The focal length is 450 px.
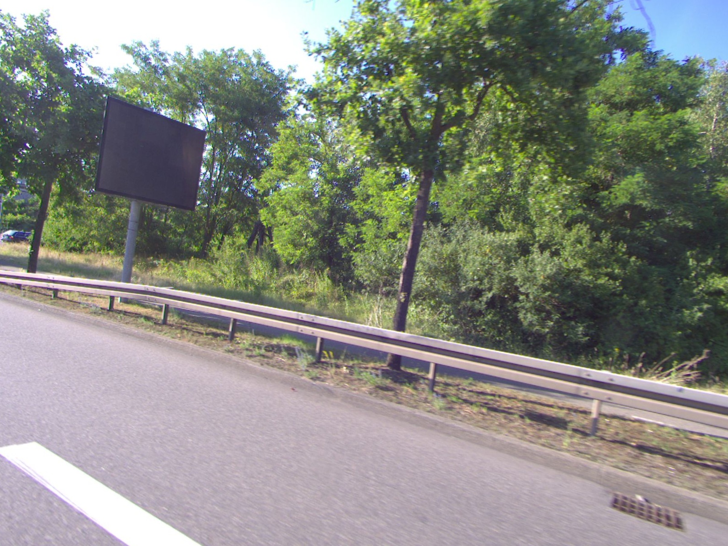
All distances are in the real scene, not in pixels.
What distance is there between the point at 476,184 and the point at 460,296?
5694mm

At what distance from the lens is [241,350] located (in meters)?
7.48

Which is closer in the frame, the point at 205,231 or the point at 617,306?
the point at 617,306

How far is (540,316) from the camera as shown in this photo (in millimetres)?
9905

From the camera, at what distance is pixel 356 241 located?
17.5 meters

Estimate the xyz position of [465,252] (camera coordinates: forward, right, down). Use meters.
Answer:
(12.89, 2.91, -0.55)

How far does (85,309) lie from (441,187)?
27.3 feet

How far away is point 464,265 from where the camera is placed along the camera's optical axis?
12.3 metres

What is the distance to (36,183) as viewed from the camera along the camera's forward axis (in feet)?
45.9

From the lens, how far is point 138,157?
10864mm

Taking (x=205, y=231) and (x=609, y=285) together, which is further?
(x=205, y=231)

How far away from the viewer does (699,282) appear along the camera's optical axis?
11.0m

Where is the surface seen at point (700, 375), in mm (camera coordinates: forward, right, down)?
(10098, 7574, 2216)

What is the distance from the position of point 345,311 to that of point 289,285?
4233mm

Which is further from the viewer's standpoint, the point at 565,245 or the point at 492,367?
the point at 565,245

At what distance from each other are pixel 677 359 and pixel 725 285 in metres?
2.16

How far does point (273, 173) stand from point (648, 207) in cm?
1518

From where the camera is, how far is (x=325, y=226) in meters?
18.8

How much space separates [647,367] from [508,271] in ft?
11.9

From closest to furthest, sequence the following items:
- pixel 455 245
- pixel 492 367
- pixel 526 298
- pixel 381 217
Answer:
pixel 492 367 → pixel 526 298 → pixel 455 245 → pixel 381 217

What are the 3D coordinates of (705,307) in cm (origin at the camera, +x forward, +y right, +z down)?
(993, 751, 73)

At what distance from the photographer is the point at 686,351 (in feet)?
32.4

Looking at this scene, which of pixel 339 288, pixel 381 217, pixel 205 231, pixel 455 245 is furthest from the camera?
pixel 205 231
